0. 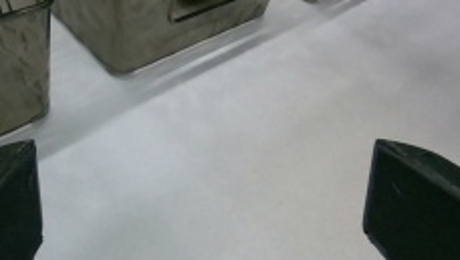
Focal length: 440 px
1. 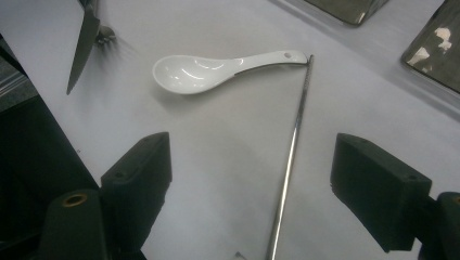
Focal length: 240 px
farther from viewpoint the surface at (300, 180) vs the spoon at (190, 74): the spoon at (190, 74)
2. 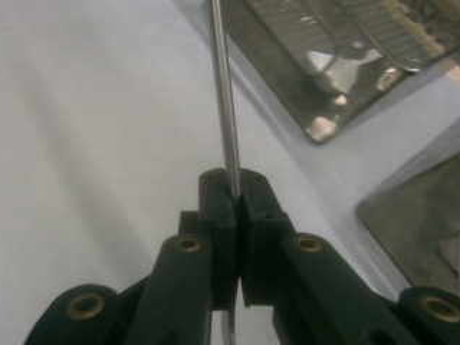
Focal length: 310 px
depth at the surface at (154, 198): 16.4 centimetres
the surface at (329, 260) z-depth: 6.5 centimetres
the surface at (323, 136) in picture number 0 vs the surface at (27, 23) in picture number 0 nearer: the surface at (27, 23) in picture number 0
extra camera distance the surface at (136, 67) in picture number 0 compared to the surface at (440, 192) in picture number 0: 19.0 centimetres
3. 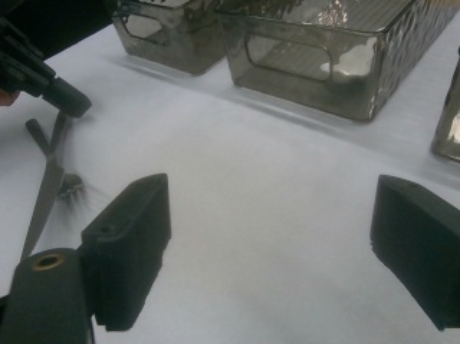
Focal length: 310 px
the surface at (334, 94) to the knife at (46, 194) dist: 23.9 centimetres
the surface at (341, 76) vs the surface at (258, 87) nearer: the surface at (341, 76)
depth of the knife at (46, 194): 24.5 centimetres
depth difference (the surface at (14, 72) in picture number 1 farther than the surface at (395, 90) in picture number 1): 92.8 centimetres
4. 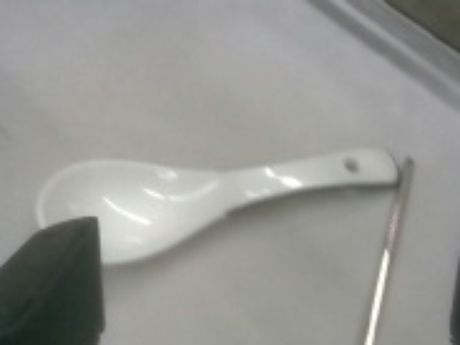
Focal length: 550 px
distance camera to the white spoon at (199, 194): 20.9 centimetres
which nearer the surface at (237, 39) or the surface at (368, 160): the surface at (368, 160)
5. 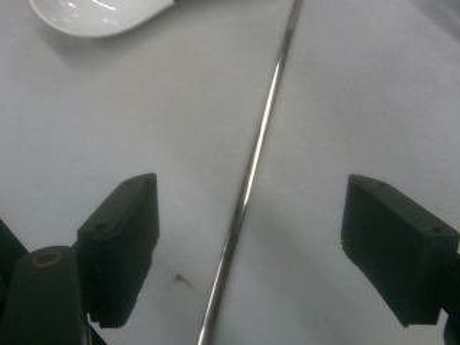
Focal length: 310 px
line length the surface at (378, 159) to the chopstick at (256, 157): 6.1 centimetres
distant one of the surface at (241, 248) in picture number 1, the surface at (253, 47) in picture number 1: the surface at (253, 47) in picture number 1
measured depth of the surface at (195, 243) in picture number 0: 21.4 centimetres
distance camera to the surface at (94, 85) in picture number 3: 39.7 centimetres
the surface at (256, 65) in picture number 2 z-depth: 23.5 centimetres
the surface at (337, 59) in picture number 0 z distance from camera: 34.8 centimetres
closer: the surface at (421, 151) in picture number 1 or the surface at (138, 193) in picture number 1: the surface at (138, 193) in picture number 1
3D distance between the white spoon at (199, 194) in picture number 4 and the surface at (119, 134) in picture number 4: 5.0 centimetres
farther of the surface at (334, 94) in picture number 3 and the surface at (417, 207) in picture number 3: the surface at (334, 94) in picture number 3
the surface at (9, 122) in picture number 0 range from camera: 21.2 centimetres
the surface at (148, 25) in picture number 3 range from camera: 35.3 centimetres
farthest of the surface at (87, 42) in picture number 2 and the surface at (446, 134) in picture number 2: the surface at (446, 134) in picture number 2
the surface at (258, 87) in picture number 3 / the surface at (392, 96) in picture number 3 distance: 12.2 centimetres
